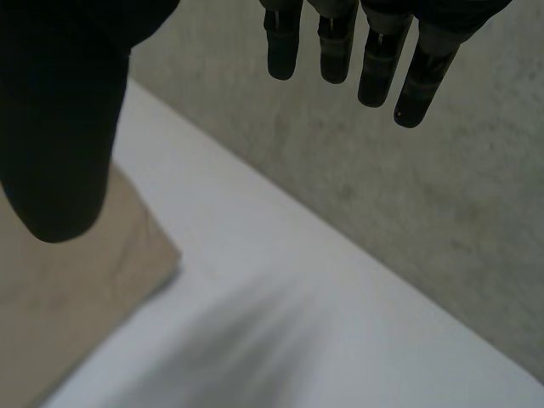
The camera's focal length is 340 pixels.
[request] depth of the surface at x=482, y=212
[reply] About 53.0 centimeters.
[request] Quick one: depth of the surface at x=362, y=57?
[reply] About 57.8 centimeters.
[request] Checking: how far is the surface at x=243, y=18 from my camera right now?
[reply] About 67.4 centimeters.
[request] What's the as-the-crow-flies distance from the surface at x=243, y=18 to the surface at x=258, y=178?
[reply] About 32.6 centimeters.
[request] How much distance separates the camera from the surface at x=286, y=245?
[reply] About 53.1 centimeters.
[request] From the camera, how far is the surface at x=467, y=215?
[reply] About 54.0 centimeters.
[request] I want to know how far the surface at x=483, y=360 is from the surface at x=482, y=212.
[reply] About 22.9 centimeters.
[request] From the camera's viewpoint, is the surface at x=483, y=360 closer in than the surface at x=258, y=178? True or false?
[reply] True.
